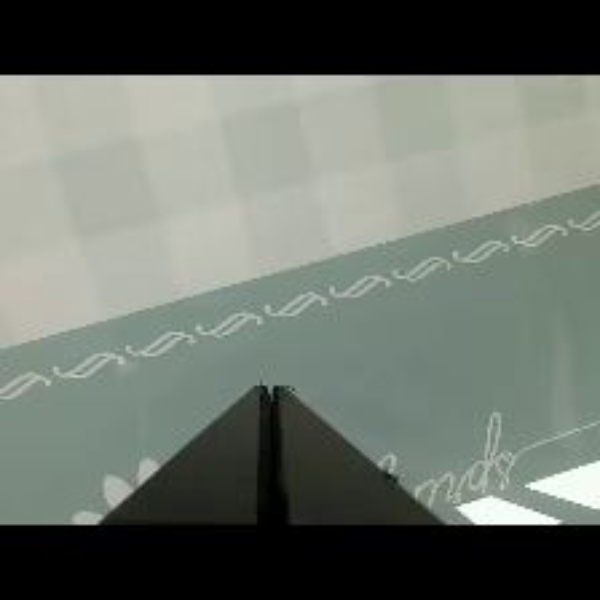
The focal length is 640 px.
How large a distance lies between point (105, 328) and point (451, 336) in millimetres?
179

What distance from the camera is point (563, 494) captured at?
0.370 m

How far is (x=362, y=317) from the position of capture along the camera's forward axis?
13.09 inches

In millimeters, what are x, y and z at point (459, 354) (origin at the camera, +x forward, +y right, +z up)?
(346, 97, -24)

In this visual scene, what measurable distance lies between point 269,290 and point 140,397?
3.22 inches

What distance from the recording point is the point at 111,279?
0.995 ft

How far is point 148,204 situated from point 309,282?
0.087m

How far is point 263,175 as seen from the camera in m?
0.313

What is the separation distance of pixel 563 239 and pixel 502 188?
47 mm

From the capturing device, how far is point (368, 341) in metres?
0.334

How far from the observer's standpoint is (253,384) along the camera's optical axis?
12.75 inches

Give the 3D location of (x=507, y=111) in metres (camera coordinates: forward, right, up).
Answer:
(0.336, 0.119, 0.104)

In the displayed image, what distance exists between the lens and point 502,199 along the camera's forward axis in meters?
0.342

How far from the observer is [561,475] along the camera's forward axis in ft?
1.207

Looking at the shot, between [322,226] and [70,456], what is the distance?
0.166 m

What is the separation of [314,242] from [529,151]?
0.417 feet

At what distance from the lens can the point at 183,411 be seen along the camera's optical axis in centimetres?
31.8

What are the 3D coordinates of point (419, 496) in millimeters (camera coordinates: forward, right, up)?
(350, 76, -102)
